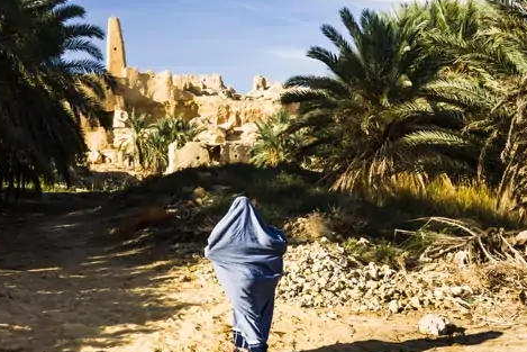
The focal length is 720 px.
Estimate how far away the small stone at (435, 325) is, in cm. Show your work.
Opposite edges: (418, 324), (449, 324)
Real size ≈ 31.5 cm
Apparent size = 449 - 418 = 31 px
Distance from the camera = focal length · real size / apparent size = 720 · 31.5 / 31 = 731.6 cm
